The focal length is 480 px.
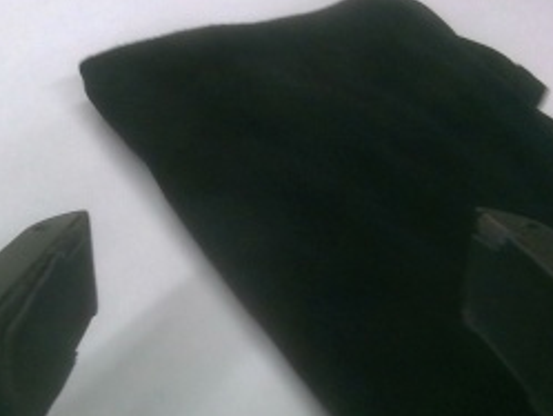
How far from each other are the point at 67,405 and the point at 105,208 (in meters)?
0.061

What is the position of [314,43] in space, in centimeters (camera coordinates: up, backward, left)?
(7.6, -22.5, -1.7)

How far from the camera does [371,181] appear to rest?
183mm

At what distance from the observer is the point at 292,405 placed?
13.2 centimetres

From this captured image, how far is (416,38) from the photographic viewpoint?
0.803 ft

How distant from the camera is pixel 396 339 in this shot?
14.8cm

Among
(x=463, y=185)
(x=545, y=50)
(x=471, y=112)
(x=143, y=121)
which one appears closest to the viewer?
(x=143, y=121)

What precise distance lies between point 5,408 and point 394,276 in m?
0.120

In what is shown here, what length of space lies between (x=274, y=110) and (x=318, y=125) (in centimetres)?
1.8

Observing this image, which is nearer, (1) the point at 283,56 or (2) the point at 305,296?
(2) the point at 305,296

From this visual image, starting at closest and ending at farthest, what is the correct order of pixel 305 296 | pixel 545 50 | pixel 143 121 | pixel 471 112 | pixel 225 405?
pixel 225 405
pixel 305 296
pixel 143 121
pixel 471 112
pixel 545 50

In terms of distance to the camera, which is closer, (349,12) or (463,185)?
(463,185)

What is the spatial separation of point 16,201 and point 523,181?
19.2cm

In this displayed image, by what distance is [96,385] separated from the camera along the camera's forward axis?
0.120m

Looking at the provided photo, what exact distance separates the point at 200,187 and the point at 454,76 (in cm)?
14.1

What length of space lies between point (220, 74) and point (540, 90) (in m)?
0.173

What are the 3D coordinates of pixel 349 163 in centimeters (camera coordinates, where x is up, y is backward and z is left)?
(1.7, -18.5, -2.7)

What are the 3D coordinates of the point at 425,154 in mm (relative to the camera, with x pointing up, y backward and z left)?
(21, -199, -59)

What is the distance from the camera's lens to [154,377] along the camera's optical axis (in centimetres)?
12.6

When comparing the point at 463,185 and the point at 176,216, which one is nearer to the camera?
the point at 176,216

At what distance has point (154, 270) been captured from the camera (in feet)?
0.471

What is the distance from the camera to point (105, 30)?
202mm

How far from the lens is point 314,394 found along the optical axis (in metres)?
0.135
